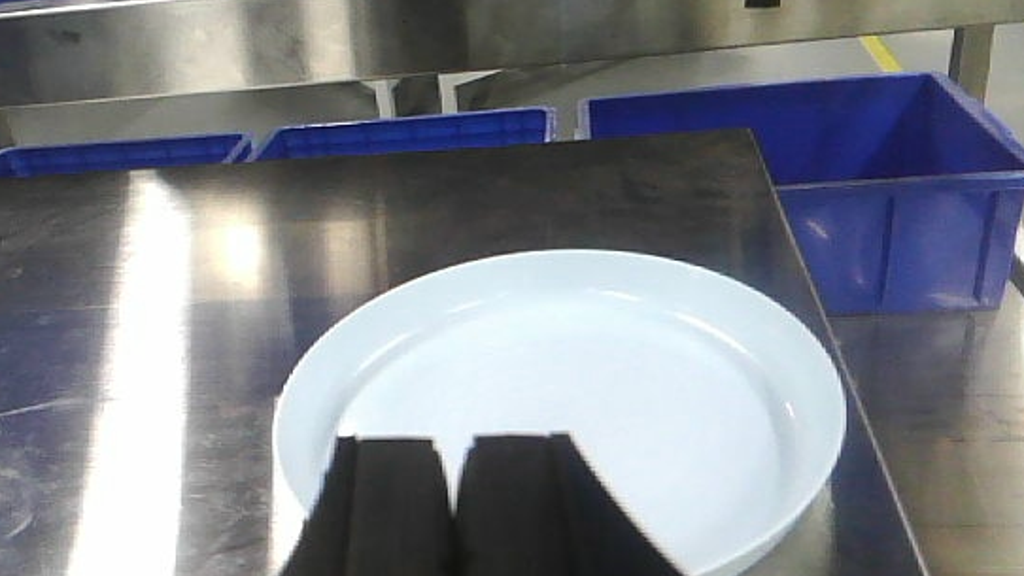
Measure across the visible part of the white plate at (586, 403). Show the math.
Real size ≈ 18.3 cm
Opposite edges: (310, 349), (838, 453)
Apparent size = √((838 − 310)² + (453 − 349)²) = 538 px
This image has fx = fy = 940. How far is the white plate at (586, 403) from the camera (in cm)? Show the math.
Distance from the camera = focal length × real size / apparent size = 940 × 18.3 / 538 = 32.0 cm
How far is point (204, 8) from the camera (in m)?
0.55
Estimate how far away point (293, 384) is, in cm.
33.5
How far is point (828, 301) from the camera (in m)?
1.08
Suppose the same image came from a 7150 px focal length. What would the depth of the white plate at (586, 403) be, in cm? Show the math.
Distance from the camera = focal length × real size / apparent size = 7150 × 18.3 / 538 = 243.2 cm
